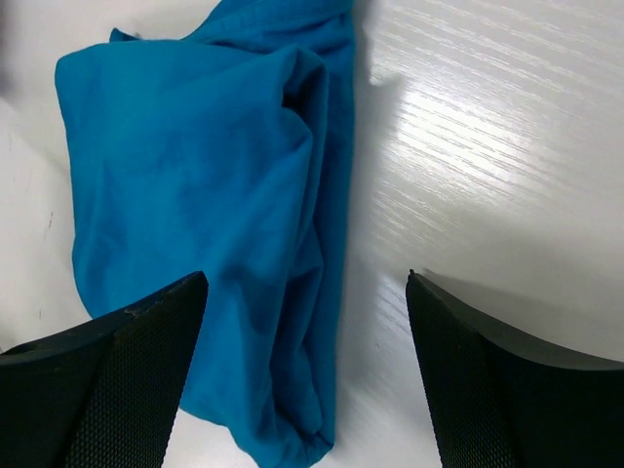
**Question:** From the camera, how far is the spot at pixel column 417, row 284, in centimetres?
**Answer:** It's about 13.6 centimetres away.

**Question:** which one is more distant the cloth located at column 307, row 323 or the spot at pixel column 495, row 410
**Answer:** The cloth located at column 307, row 323, it's more distant.

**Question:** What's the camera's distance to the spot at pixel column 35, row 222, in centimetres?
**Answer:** It's roughly 38.6 centimetres from the lens.

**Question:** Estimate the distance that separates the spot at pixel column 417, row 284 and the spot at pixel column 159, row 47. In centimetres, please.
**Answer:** approx 14.5 centimetres

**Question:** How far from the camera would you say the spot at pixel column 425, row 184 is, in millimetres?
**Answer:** I'd say 142 millimetres.

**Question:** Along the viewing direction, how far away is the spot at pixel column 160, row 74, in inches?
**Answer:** Its depth is about 6.1 inches.

